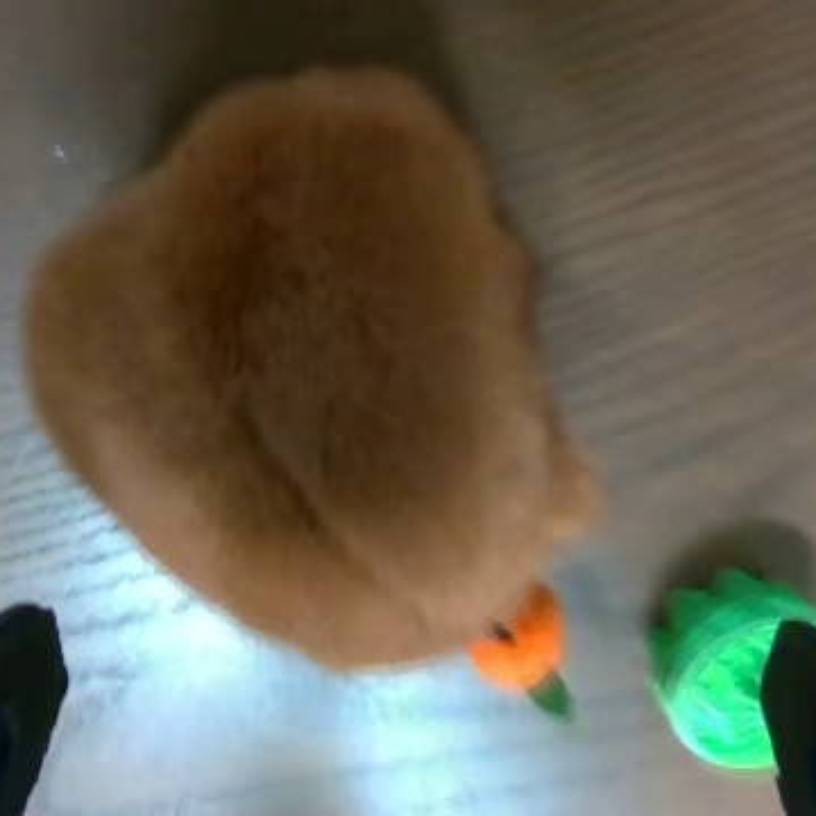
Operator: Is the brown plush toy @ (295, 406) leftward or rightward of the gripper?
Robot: I'm going with left.
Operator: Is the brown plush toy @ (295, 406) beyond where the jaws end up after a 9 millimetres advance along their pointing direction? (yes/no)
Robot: Yes.
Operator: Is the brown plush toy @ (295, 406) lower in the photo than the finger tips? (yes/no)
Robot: No.
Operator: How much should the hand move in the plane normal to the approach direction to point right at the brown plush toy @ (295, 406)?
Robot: It's 15 millimetres left and 28 millimetres up.
